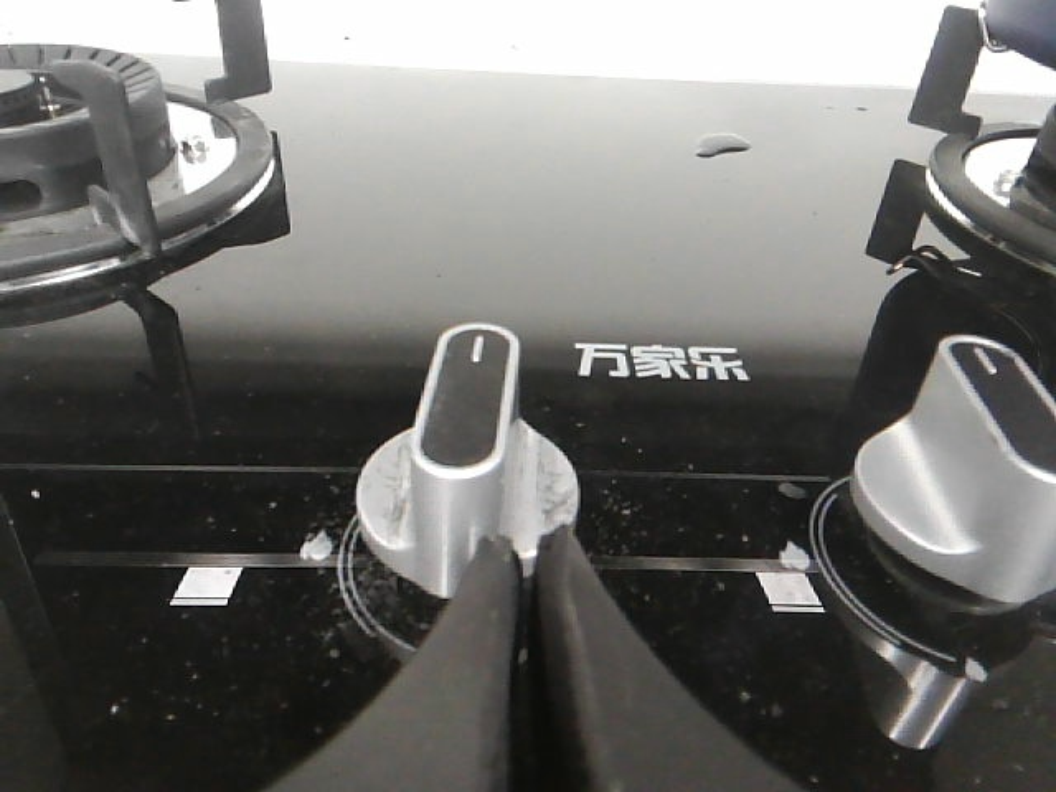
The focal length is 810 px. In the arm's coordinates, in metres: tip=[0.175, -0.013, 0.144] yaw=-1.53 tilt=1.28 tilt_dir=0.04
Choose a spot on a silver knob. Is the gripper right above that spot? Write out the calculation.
Silver knob: at (466, 447)
Spot straight below the gripper: (518, 722)
Gap right in the image ≈ -0.010 m
Gap up in the image ≈ 0.025 m
Image right, in the arm's axes = (cos(yaw), sin(yaw)) = (cos(-1.53), sin(-1.53)) = (0.041, -0.999)
Image up, in the arm's axes = (-sin(yaw), cos(yaw)) = (0.999, 0.041)
Move = gap right × image right + gap up × image up = -0.010 × (0.041, -0.999) + 0.025 × (0.999, 0.041) = (0.025, 0.011) m
New position = tip + move = (0.175, -0.013) + (0.025, 0.011) = (0.200, -0.002) m
Length of the move = √(0.025² + 0.011²) = 0.027 m
Lined up (within 0.02 m)? 0.027 ≥ 0.02, so no
